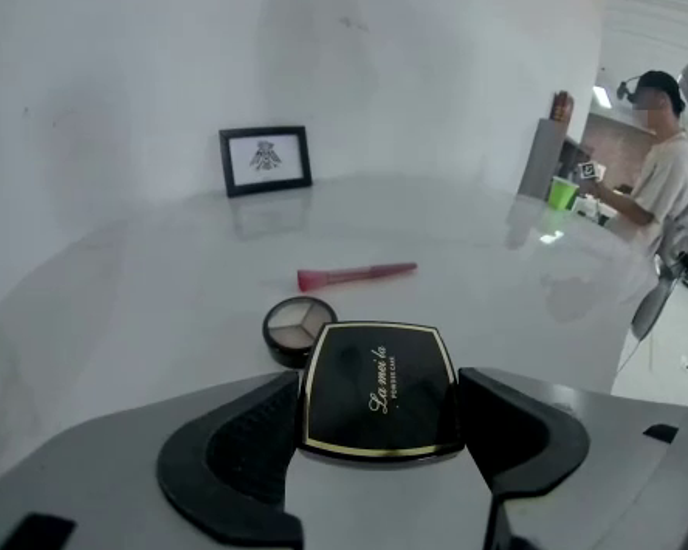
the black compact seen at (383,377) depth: 10.0 centimetres
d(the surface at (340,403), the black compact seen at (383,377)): 2.2 centimetres
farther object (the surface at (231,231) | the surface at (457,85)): The surface at (457,85)
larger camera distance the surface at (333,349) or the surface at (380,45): The surface at (380,45)
